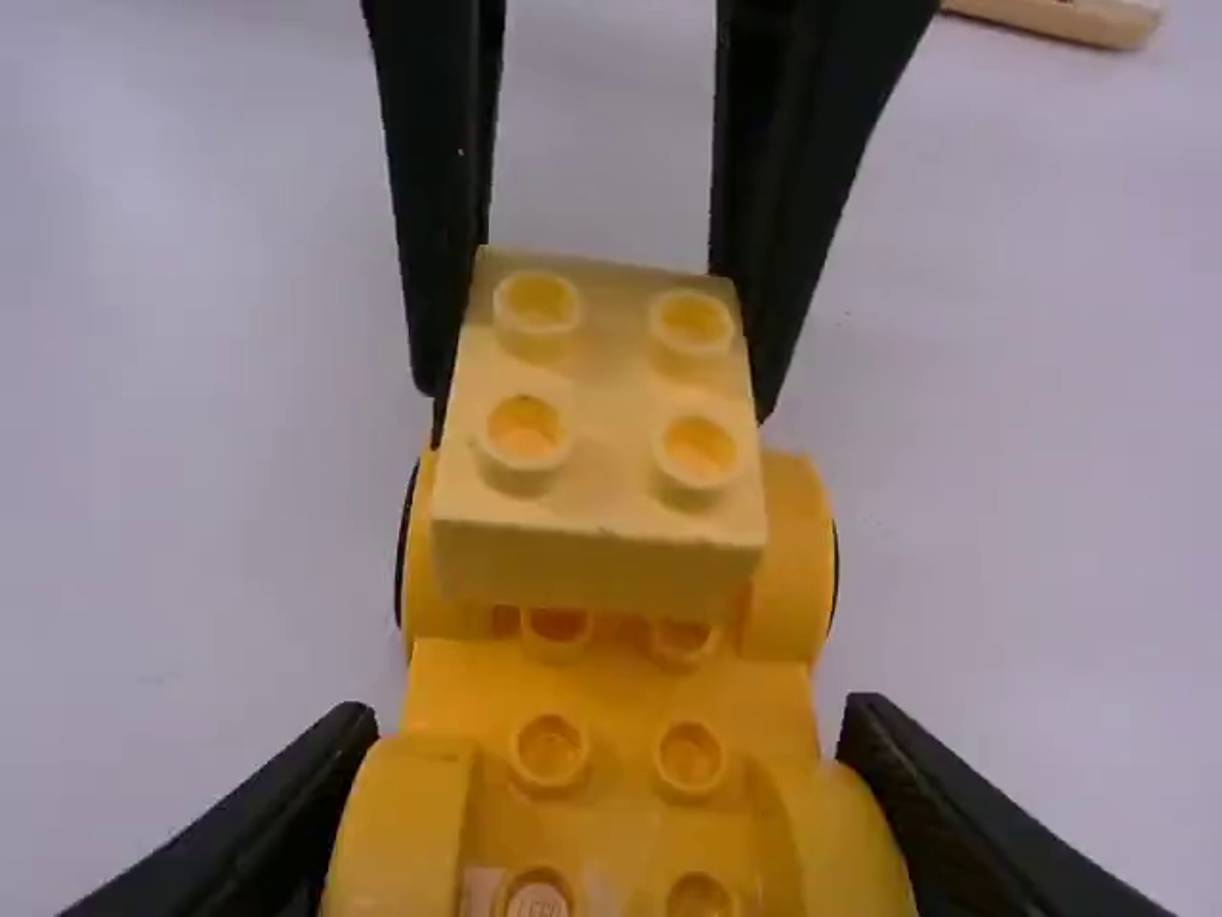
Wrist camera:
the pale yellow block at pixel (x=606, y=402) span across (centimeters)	3
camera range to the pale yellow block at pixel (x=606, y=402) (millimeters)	77
